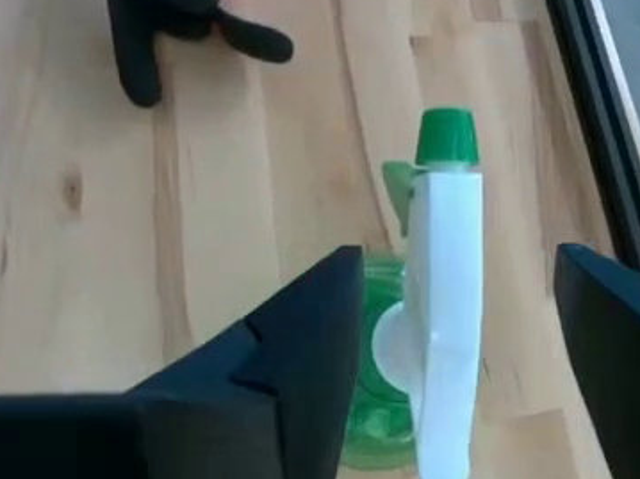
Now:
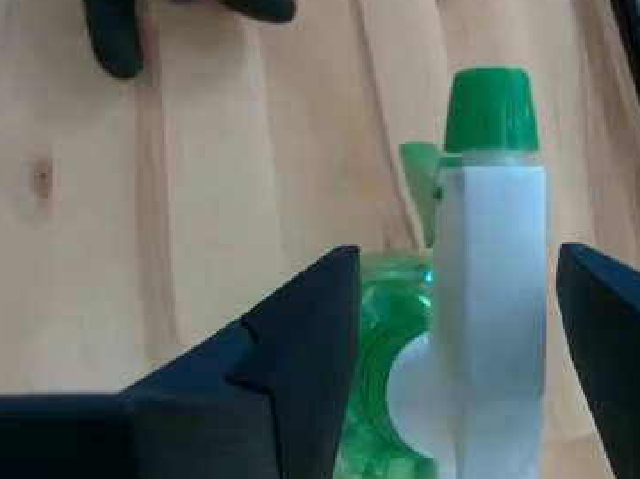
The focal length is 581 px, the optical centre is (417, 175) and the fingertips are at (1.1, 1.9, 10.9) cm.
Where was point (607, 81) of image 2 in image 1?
[555, 115]
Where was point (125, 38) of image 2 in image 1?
[148, 74]
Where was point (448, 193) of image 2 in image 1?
[418, 195]
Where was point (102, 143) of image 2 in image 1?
[125, 162]
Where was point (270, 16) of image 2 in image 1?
[270, 57]
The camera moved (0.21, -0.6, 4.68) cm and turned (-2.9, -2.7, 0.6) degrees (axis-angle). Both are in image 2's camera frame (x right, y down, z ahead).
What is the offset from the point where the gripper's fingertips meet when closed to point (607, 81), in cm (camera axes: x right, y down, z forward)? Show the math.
In image 1: (555, 115)
Lens distortion: small
Corrected for the turn = (555, 115) rotated by (2.9, 2.7, -0.6) degrees = (584, 83)
Disparity in x = 584 − 607 = -23 px
Pixels from centre = 584 − 417 = 167 px
Depth = (focal length × move right − pixels from centre × move ahead) / disparity = (581 × 0.21 − 167 × 4.68) / (-23) = (122.01 − 781.56) / (-23) = -659.55 / (-23) = 28.7 cm
Right of the camera = (x − centre x) × depth / focal length = (607 − 417) × 28.7 / 581 = 9.4 cm
Down from the camera = (y − centre y) × depth / focal length = (81 − 175) × 28.7 / 581 = -4.6 cm
Offset = (right, down, depth) − fingertips = (9.4, -4.6, 28.7) − (1.1, 1.9, 10.9) = (8.3, -6.5, 17.8) cm
Would the fingertips close on that exact spot? no
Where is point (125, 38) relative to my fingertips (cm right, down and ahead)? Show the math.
In image 1: (148, 74)
Lens distortion: small
Corrected for the turn = (148, 74) rotated by (2.9, 2.7, -0.6) degrees = (177, 48)
Disparity in x = 177 − 125 = 52 px
Pixels from centre = 177 − 417 = -240 px
Depth = (focal length × move right − pixels from centre × move ahead) / disparity = (581 × 0.21 − (-240) × 4.68) / 52 = (122.01 − (-1123.2)) / 52 = 1245.21 / 52 = 23.9 cm
Right of the camera ≈ -12.2 cm
Down from the camera ≈ -5.7 cm
Offset = (right, down, depth) − fingertips = (-12.2, -5.7, 23.9) − (1.1, 1.9, 10.9) = (-13.3, -7.6, 13.0) cm
Would the fingertips close on that exact spot? no
